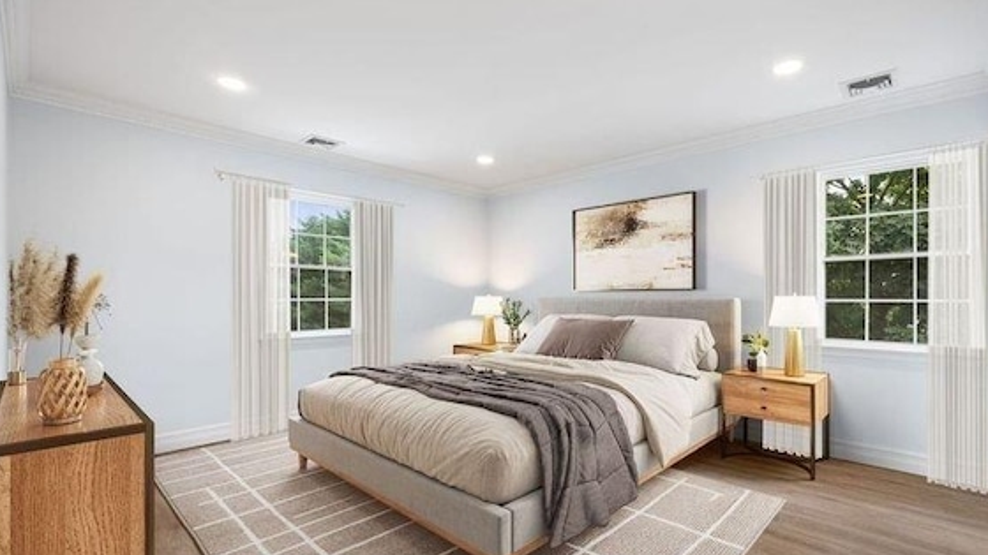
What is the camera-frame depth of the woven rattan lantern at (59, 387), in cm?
155.1
